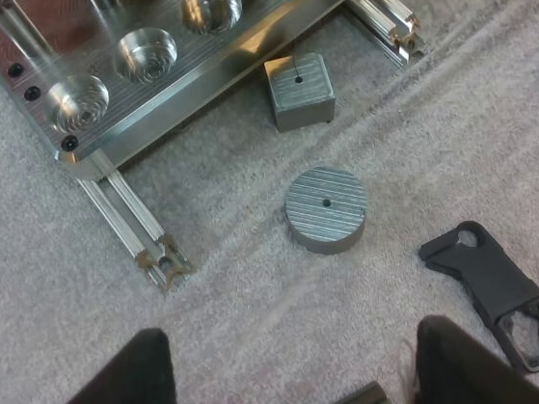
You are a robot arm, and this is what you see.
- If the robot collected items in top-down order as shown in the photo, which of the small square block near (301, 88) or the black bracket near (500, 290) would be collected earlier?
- the small square block
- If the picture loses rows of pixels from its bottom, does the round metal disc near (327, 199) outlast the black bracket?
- yes
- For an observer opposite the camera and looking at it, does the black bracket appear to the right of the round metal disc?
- no
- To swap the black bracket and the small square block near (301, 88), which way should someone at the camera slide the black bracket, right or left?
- left
